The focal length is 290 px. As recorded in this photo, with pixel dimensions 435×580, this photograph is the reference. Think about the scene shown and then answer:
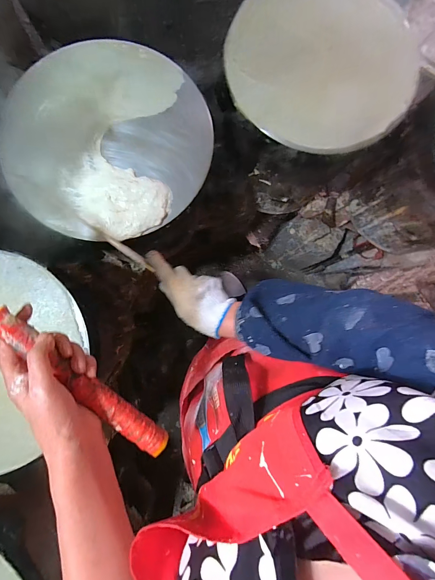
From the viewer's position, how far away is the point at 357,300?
352mm

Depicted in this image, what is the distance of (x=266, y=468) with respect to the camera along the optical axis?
229 millimetres

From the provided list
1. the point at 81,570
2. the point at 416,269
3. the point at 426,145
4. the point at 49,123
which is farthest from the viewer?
the point at 416,269

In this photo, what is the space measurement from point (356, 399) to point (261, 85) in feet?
1.981

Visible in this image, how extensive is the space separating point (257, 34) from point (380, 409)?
0.687m

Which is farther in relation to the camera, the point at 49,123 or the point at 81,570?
the point at 49,123

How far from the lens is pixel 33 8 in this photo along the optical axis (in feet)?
1.887

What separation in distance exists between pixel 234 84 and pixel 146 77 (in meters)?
0.171

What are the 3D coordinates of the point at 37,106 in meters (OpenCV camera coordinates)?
(-0.322, -0.329, 0.501)

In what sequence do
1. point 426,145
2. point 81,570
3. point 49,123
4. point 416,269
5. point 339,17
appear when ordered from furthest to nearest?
1. point 416,269
2. point 426,145
3. point 339,17
4. point 49,123
5. point 81,570

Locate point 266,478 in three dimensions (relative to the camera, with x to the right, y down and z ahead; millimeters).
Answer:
(36, 139, 222)

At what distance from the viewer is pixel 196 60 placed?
32.29 inches

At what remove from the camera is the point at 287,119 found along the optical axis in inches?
23.08

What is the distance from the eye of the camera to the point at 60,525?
0.891ft

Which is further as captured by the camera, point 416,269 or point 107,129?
point 416,269

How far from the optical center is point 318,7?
1.848 feet

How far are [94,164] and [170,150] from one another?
0.465 feet

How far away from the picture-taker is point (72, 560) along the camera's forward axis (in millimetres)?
271

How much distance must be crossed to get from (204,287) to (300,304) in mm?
158

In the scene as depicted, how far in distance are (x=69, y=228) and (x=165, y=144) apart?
23.3cm

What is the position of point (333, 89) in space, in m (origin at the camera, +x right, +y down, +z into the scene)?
(0.239, -0.416, 0.587)

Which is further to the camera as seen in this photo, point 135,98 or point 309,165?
point 309,165

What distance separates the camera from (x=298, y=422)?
0.245 m
